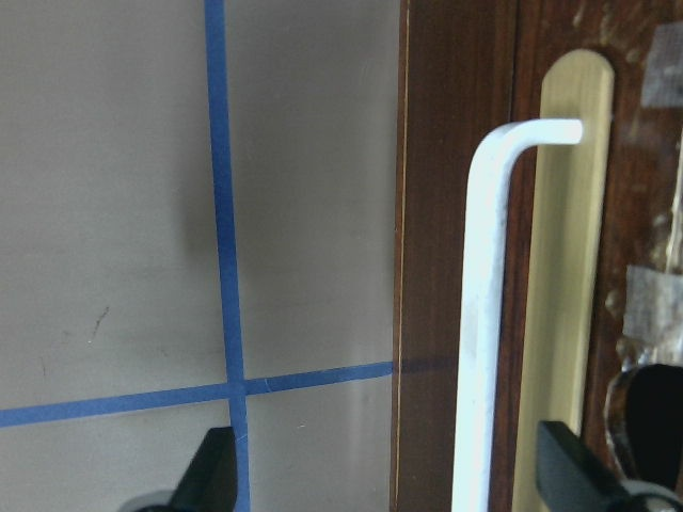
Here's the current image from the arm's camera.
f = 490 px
Input: In the gripper frame, where vertically is the white bar handle at [481, 319] compared with the gripper's line of pointing, in centimetres? No need to be exact. Answer in a sentence.
Output: That's 4 cm up, gripper frame.
Input: left/right distance from the fingertips to the white bar handle at [481, 319]
(Unit: centimetres) No need to be exact. Answer in a sentence.
Output: That's 3 cm to the right.
